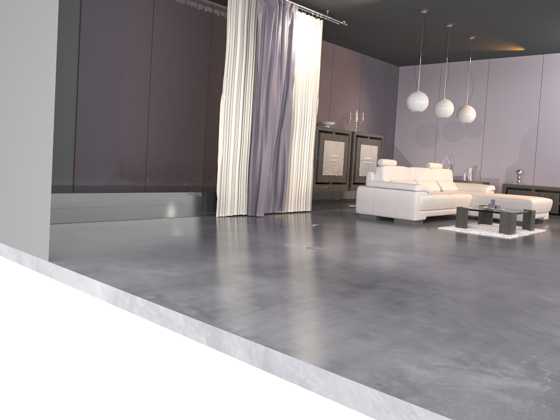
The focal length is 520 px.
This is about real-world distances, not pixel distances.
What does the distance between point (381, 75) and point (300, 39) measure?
426 cm

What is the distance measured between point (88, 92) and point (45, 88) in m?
2.99

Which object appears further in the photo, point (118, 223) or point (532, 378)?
point (118, 223)

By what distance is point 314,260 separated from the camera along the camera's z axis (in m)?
3.99

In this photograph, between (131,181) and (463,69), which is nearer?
(131,181)

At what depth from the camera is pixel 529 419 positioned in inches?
64.3

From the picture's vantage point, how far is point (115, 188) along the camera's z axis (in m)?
6.14

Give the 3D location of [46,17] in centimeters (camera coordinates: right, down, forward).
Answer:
(-154, -127, 337)

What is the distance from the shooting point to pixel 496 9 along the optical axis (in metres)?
7.02

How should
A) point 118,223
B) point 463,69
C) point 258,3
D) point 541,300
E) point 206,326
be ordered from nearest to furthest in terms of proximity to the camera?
point 206,326 → point 541,300 → point 118,223 → point 258,3 → point 463,69

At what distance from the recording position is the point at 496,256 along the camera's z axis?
473 centimetres

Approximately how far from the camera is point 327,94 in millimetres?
9708

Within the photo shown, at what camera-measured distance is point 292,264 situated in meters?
3.79

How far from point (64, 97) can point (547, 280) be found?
5316 millimetres

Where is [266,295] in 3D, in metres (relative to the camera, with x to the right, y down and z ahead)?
(-0.08, 0.47, 2.89)

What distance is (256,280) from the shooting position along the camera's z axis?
10.7 ft

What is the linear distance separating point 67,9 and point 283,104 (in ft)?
9.47

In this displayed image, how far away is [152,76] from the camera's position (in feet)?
22.5

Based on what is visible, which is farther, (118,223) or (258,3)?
(258,3)

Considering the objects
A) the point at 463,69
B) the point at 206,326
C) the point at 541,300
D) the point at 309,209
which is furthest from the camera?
the point at 463,69

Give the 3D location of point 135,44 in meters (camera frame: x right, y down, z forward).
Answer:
(-1.86, -2.14, 6.61)

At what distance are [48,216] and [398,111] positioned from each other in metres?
9.46

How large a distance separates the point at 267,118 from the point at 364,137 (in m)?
4.03
